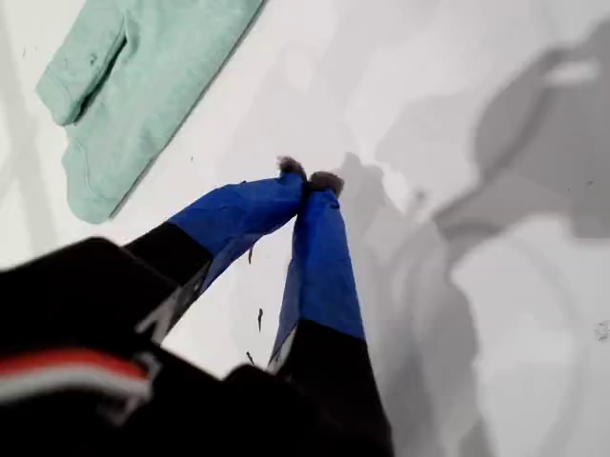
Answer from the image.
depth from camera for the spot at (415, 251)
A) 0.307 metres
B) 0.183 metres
B) 0.183 metres
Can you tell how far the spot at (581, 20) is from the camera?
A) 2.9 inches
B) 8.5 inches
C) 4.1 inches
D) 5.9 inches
D) 5.9 inches
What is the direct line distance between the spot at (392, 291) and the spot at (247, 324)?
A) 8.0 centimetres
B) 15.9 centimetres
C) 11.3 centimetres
A) 8.0 centimetres
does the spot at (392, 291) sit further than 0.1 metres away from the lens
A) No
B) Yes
B) Yes
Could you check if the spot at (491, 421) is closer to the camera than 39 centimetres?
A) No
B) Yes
B) Yes
